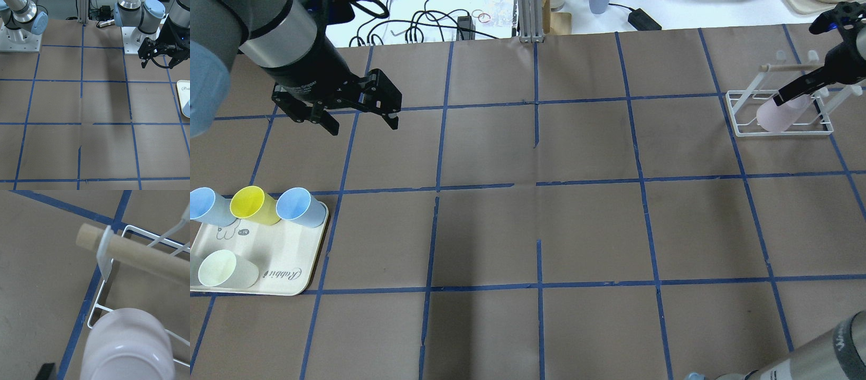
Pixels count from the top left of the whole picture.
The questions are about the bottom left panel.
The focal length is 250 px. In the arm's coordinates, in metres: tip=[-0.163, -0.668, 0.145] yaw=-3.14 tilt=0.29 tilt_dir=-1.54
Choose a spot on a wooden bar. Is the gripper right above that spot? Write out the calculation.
Wooden bar: pixel (177, 269)
Spot straight below the gripper: (126, 368)
Error right in the image: about 0.028 m
Error up in the image: about 0.057 m
Image right, in the arm's axes = (cos(yaw), sin(yaw)) = (cos(-3.14), sin(-3.14)) = (-1.000, -0.002)
Image up, in the arm's axes = (-sin(yaw), cos(yaw)) = (0.002, -1.000)
Move = error right * image right + error up * image up = 0.028 * (-1.000, -0.002) + 0.057 * (0.002, -1.000) = (-0.028, -0.057) m
New position = tip + move = (-0.163, -0.668) + (-0.028, -0.057) = (-0.191, -0.725) m
Distance to move = sqrt((-0.028)^2 + (-0.057)^2) = 0.064 m
Lined up (within 0.02 m)? 0.064 >= 0.02, so no
